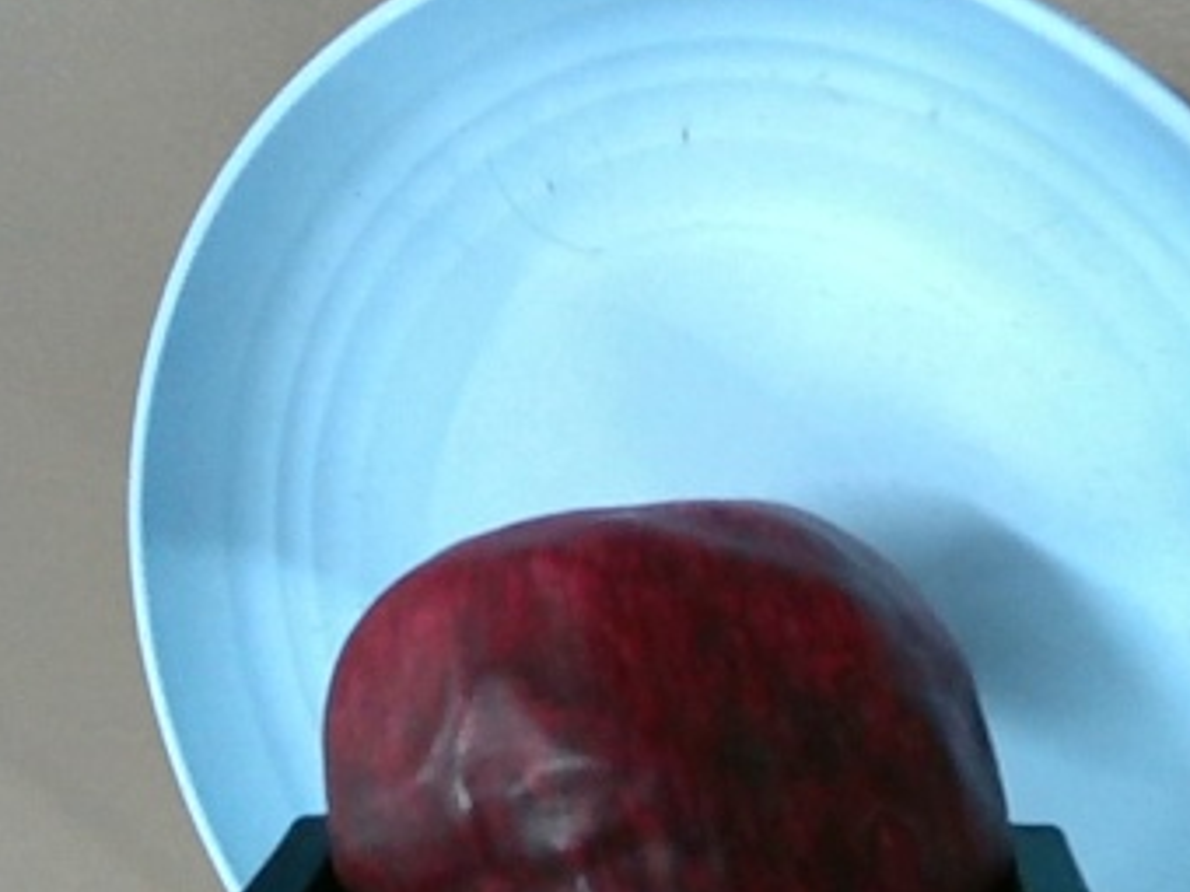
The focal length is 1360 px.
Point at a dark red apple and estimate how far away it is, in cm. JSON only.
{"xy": [663, 788], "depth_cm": 12.1}
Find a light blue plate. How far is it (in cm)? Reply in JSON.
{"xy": [656, 204], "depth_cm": 19.0}
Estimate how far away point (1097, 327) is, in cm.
16.9
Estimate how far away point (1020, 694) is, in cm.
18.5
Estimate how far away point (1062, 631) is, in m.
0.18
